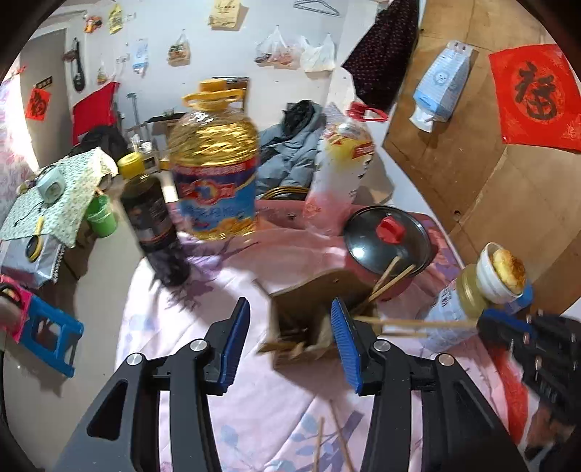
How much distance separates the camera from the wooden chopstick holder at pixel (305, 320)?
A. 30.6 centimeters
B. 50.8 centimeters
A

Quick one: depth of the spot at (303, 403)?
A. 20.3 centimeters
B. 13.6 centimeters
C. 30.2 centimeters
C

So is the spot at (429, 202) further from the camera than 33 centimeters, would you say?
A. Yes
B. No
A

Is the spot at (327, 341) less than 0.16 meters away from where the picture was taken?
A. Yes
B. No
B

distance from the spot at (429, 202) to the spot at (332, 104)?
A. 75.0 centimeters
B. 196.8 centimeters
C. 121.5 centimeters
A

